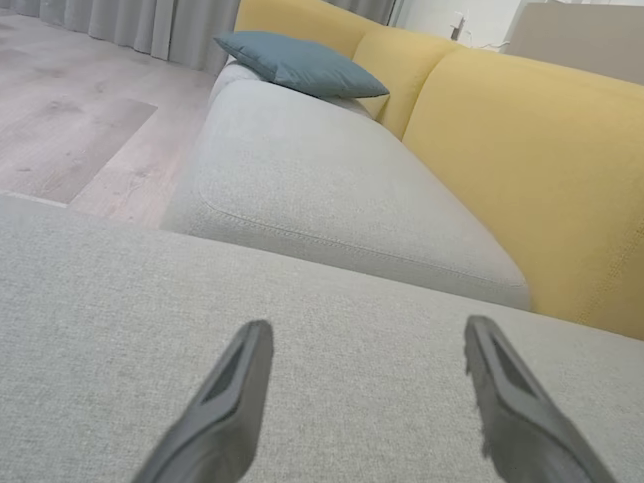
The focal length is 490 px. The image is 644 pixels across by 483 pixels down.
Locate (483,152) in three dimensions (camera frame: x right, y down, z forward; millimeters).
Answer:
(373, -206, 1124)

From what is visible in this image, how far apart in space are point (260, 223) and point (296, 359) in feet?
1.132

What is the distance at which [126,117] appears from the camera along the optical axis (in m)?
2.068

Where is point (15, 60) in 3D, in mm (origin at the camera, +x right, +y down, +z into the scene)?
(-1363, -803, 2349)

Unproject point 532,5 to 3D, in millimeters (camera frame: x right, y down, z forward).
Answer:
(745, -836, 1739)

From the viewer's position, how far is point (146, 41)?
356.5cm

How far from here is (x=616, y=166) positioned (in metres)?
0.718

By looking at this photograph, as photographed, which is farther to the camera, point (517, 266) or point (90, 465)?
point (517, 266)

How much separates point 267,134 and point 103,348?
0.705 m

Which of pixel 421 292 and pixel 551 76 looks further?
pixel 551 76

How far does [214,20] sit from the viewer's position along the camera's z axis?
11.762ft

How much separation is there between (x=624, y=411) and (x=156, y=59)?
3.672m

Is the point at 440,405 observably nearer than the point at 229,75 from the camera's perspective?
Yes

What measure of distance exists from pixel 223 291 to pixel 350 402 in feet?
0.450

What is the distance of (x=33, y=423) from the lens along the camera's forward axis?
0.227m

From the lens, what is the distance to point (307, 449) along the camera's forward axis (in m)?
0.253

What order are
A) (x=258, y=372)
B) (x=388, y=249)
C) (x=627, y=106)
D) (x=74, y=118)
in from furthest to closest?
(x=74, y=118), (x=627, y=106), (x=388, y=249), (x=258, y=372)

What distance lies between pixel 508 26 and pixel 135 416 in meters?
2.008

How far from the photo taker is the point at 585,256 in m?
0.726

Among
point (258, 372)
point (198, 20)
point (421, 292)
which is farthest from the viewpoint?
point (198, 20)

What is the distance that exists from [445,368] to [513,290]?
44.8 centimetres

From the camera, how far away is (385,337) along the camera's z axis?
37.5 cm

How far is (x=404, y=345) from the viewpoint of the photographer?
1.217 feet
